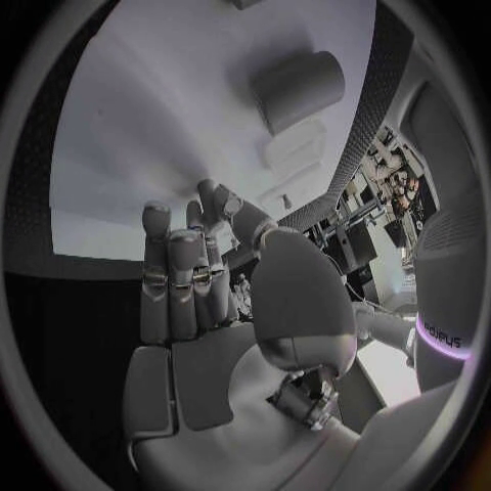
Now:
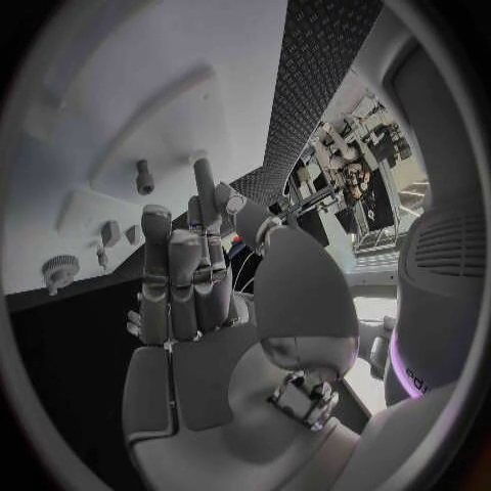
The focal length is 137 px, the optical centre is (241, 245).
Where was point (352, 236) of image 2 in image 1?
[402, 251]
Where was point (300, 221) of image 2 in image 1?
[348, 234]
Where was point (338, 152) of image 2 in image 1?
[382, 161]
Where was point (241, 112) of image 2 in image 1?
[323, 171]
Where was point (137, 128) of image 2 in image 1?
[289, 180]
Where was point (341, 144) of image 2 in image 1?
[384, 153]
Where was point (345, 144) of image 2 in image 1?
[388, 152]
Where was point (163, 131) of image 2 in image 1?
[296, 182]
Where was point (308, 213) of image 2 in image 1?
[356, 226]
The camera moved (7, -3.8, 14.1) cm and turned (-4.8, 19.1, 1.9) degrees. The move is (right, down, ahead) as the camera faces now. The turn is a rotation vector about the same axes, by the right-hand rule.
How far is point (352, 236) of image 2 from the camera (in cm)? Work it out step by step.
In image 1: (402, 251)
Lens distortion: too large to triangulate
Estimated depth ≈ 287.9 cm
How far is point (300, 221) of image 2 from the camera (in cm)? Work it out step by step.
In image 1: (348, 234)
Lens distortion: too large to triangulate
Estimated depth ≈ 116.0 cm
